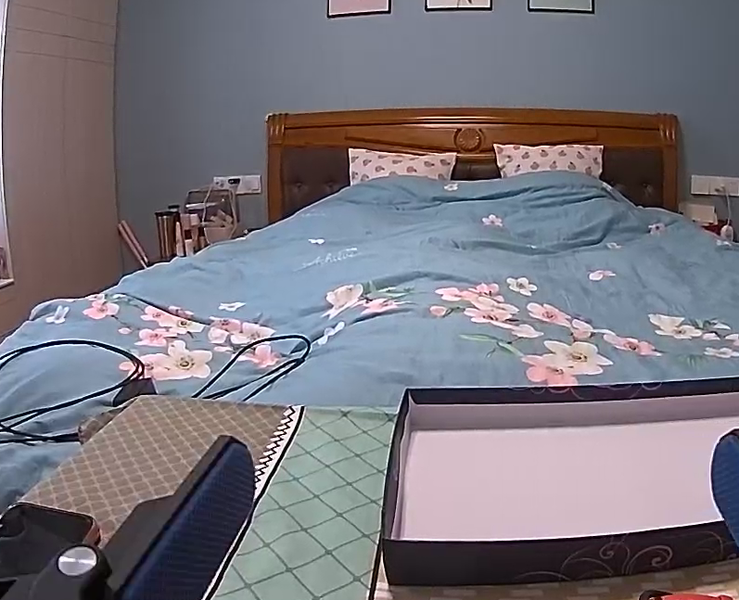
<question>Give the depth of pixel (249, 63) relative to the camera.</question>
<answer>Maybe 248.6 centimetres.</answer>
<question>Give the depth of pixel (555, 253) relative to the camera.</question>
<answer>Maybe 145.6 centimetres.</answer>
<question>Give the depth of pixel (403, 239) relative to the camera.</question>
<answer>Maybe 142.5 centimetres.</answer>
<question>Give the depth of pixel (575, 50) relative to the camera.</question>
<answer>Maybe 216.8 centimetres.</answer>
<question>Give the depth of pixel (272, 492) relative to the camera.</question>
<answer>Maybe 36.0 centimetres.</answer>
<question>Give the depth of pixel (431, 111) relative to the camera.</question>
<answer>Maybe 233.4 centimetres.</answer>
